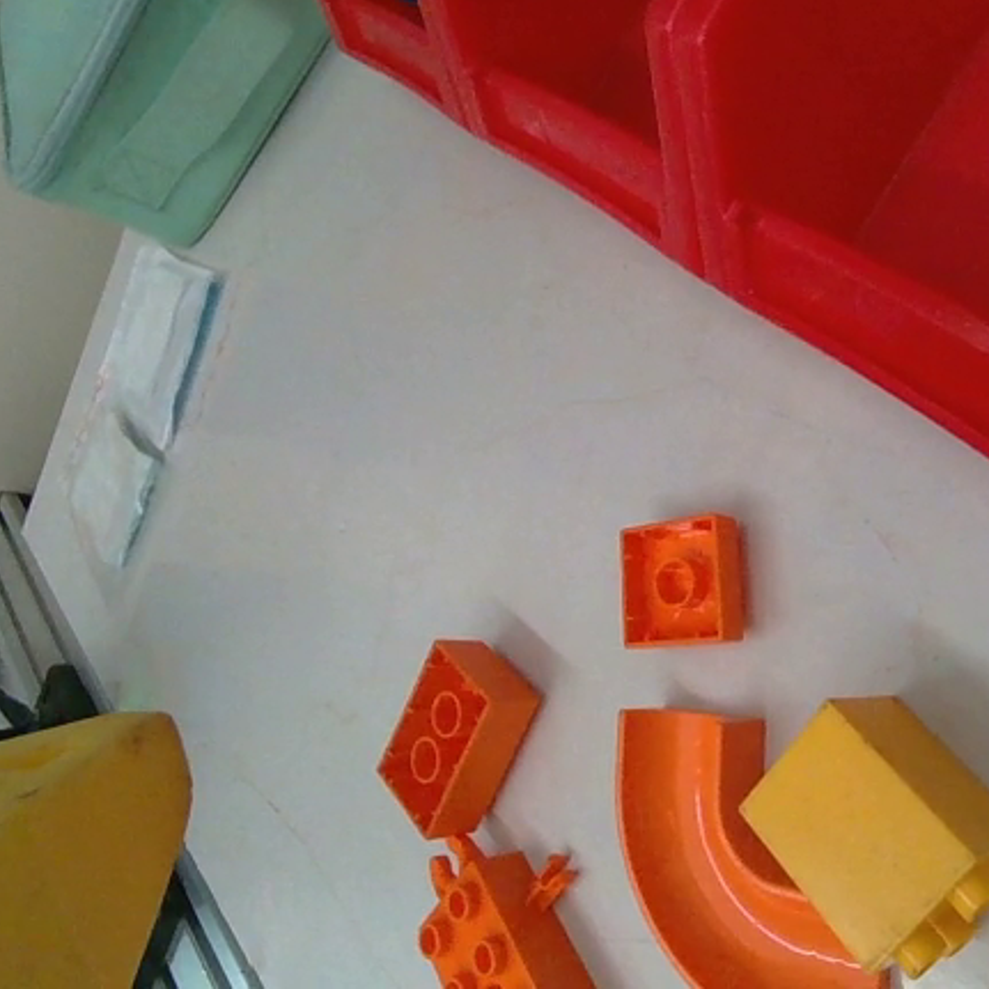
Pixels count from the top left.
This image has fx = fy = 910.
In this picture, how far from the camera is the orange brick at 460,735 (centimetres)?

Roughly 26.1 cm.

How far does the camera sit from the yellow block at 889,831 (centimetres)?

16.5 cm or so.

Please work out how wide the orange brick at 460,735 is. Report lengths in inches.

About 1.5 in across.

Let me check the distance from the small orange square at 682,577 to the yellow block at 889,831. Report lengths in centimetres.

Somewhere around 8.7 cm.

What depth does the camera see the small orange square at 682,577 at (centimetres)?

The camera is 23.7 cm from the small orange square at 682,577.

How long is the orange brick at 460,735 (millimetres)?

Around 55 mm, longest side.

